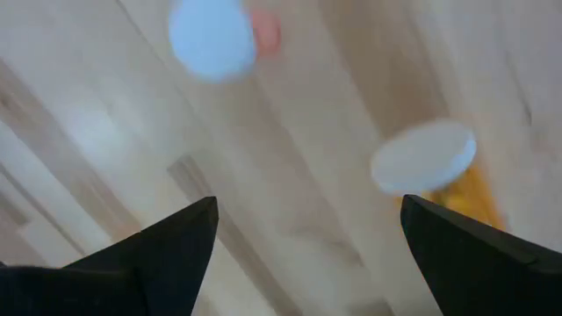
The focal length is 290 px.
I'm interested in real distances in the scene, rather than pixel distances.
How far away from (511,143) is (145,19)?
19.7 cm

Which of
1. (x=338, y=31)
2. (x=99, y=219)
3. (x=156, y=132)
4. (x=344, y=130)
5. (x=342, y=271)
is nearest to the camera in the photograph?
(x=338, y=31)

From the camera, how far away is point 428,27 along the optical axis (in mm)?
127

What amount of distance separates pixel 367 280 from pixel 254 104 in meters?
0.143

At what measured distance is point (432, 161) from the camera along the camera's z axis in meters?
0.141

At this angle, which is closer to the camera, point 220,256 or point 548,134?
point 548,134

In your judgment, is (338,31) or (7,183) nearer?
(338,31)

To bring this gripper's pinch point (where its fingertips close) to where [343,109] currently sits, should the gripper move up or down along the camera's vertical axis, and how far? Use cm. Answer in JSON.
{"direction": "up", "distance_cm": 4.4}

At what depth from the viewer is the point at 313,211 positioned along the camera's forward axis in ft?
0.593

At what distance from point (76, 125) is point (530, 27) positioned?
0.251 metres

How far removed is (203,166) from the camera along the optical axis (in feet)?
0.593

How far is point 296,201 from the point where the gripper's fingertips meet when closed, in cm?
7.1

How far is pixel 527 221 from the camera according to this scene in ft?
0.518

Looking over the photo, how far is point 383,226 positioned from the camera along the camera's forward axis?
6.94 inches

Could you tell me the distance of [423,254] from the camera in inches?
3.59

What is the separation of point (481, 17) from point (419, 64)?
1.16 inches

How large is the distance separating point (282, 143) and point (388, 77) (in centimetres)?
6.5

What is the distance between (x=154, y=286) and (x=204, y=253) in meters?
0.028

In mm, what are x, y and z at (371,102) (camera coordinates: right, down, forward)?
(46, -28, 145)

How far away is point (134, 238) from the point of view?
71 millimetres

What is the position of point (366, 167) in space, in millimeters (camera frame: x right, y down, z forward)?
(48, 5, 161)

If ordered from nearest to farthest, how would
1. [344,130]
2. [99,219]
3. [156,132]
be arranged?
[344,130] < [156,132] < [99,219]

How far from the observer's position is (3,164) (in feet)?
0.697

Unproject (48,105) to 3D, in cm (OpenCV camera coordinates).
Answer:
(-15.0, -3.3, 18.2)

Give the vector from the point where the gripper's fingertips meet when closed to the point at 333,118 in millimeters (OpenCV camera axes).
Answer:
(17, -40, 43)

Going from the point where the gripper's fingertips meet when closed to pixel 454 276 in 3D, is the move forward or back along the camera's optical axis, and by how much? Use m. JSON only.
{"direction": "back", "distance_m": 0.032}

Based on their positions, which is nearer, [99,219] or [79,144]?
[79,144]
